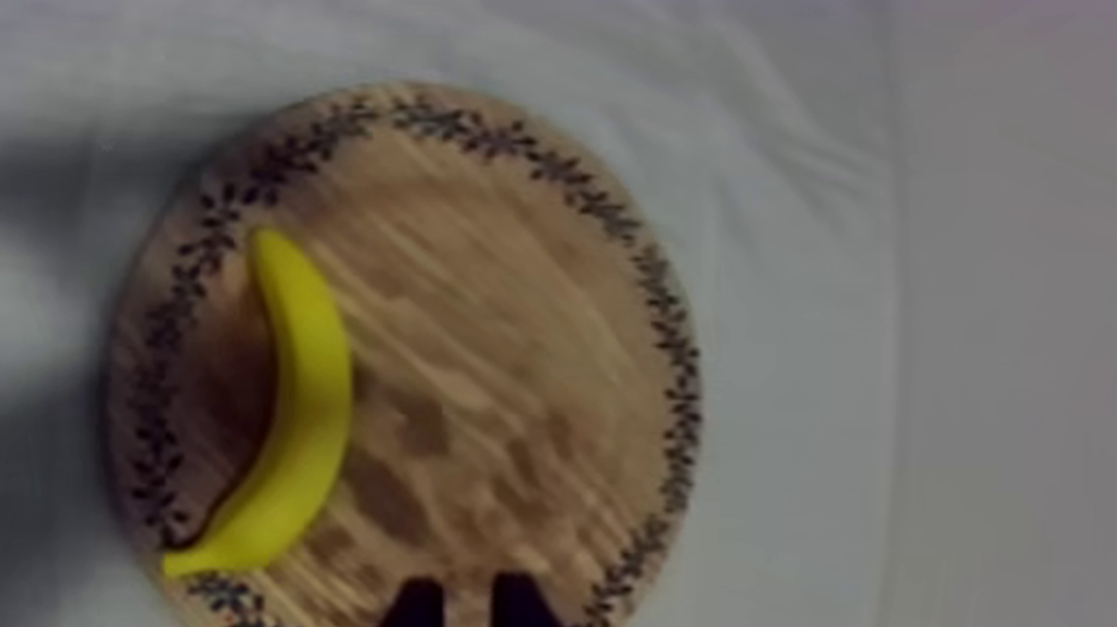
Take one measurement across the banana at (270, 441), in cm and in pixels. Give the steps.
Actual span: about 12.5 cm
Opposite edges: (235, 572), (318, 271)
Apparent span = sqrt((318 - 235)^2 + (572 - 271)^2) = 312 px
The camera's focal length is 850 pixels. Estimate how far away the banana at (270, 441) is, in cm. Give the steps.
Distance = focal length * actual span / apparent span = 850 * 12.5 / 312 = 34.1 cm
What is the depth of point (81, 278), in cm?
30.8
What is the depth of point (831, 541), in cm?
53.0
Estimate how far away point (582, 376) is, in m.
0.423
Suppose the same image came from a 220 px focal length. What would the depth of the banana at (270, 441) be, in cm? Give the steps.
Distance = focal length * actual span / apparent span = 220 * 12.5 / 312 = 8.8 cm
